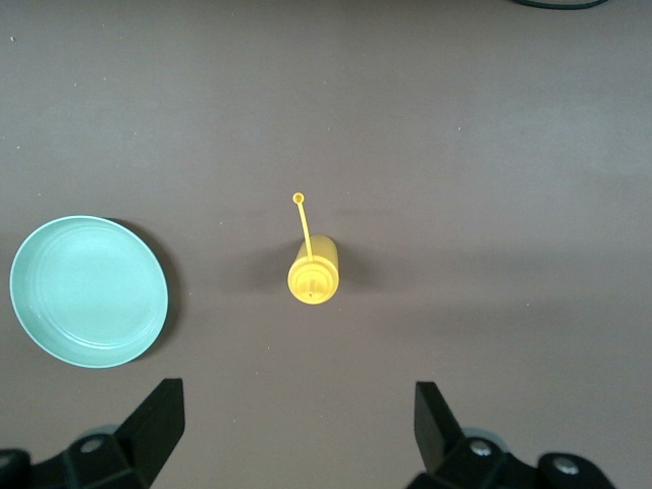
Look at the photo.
the point at column 21, row 251 depth value ... 48.1cm
viewer distance to the point at column 427, row 139 ... 47.9cm
the point at column 595, row 271–the point at column 120, row 26 distance ... 66.1cm
distance from the point at column 297, row 147 to the point at column 21, row 251 ... 36.4cm
the point at column 411, row 332 depth ... 52.0cm
true distance the point at column 218, row 84 to the point at column 427, row 139 ... 26.1cm
